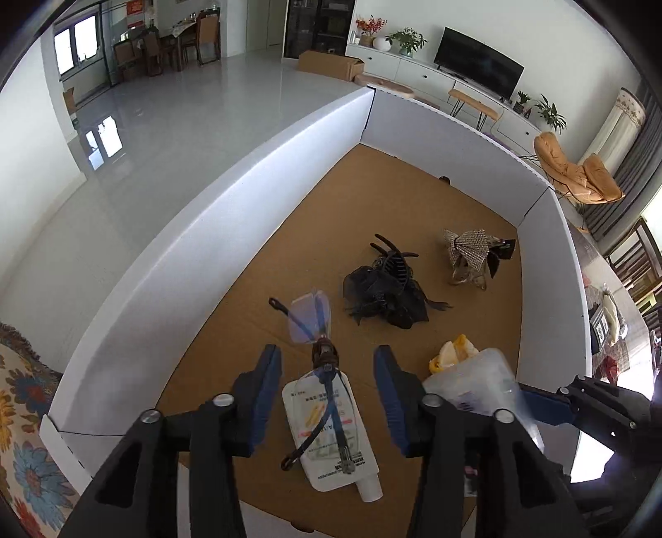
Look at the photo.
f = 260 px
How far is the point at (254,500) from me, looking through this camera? 12.7 cm
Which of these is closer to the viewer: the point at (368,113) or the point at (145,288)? the point at (145,288)
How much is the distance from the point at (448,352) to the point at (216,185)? 20.3 cm
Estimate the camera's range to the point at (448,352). 17.7 cm
